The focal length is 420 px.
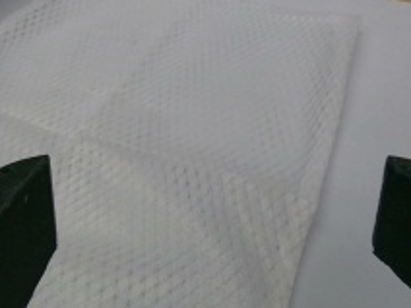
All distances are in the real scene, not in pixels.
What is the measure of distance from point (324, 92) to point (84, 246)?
181mm

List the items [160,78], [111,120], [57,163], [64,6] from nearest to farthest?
[57,163] → [111,120] → [160,78] → [64,6]

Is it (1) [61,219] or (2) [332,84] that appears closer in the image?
(1) [61,219]

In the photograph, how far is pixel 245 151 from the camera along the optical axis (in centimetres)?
24.8

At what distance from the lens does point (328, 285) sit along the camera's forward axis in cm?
19.4

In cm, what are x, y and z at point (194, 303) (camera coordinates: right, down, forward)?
(-0.5, 6.6, 18.6)

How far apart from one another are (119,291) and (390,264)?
5.00 inches

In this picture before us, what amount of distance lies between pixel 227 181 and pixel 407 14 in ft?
0.77

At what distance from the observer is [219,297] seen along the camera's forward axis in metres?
0.19

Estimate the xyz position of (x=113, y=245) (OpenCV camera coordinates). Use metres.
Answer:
(-0.045, 0.045, 0.204)

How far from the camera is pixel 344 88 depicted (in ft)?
0.94

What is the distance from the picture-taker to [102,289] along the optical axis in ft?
0.61

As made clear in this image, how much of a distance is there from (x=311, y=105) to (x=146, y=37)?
141 millimetres

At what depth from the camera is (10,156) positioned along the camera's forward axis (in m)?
0.24

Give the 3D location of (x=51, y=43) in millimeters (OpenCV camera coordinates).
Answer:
(-122, -88, 324)

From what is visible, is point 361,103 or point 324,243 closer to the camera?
point 324,243

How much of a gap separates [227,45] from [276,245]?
175 millimetres

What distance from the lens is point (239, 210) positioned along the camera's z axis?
0.709 ft

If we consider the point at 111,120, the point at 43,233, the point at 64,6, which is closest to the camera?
the point at 43,233

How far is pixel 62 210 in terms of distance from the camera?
218 mm

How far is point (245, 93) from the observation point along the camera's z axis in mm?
284

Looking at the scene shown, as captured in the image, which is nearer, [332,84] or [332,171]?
[332,171]

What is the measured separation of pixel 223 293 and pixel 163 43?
0.20 metres
